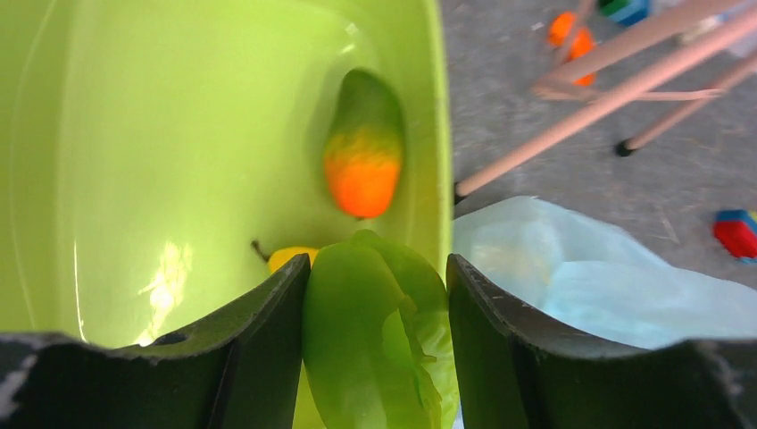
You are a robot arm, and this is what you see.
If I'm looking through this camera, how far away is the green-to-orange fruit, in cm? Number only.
29.1
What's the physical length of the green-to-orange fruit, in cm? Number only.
11.0
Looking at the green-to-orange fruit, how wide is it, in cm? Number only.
6.2
